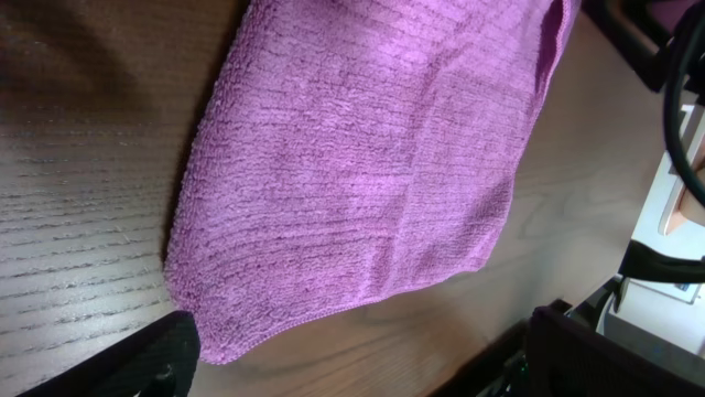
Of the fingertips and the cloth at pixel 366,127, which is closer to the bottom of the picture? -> The fingertips.
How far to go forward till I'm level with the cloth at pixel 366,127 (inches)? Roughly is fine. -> 5 in.
